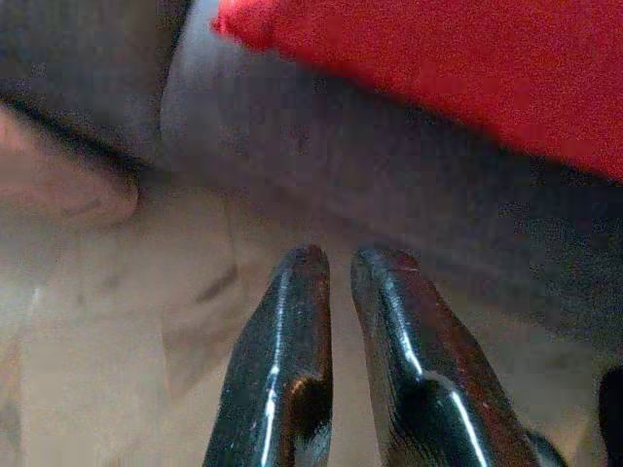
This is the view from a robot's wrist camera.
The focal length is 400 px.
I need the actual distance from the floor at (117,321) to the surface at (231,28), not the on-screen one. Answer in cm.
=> approx 61.3 centimeters
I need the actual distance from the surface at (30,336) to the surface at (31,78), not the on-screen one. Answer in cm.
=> approx 52.5 centimeters
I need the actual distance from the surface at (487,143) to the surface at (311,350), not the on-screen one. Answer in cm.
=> approx 21.4 centimeters
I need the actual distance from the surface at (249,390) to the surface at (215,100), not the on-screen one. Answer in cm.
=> approx 28.8 centimeters
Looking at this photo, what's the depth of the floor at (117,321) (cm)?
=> Roughly 69.6 centimeters from the viewpoint.
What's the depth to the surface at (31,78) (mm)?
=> The depth is 395 millimeters.
